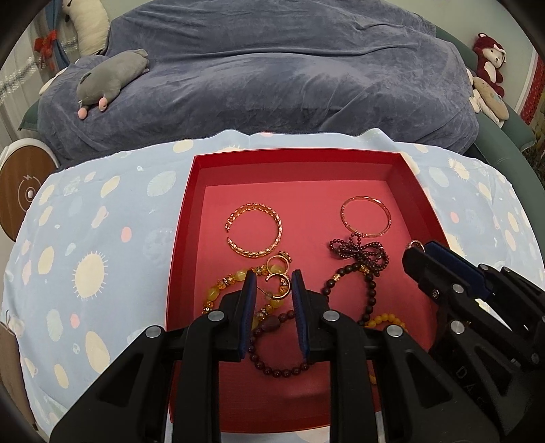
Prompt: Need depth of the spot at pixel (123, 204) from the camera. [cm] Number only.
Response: 23

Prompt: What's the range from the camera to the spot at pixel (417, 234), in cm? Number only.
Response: 19

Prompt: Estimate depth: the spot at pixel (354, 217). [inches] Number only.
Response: 9

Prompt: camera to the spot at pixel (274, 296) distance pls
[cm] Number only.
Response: 17

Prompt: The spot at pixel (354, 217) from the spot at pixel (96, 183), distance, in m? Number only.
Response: 0.39

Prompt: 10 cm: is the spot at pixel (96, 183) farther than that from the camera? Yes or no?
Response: Yes.

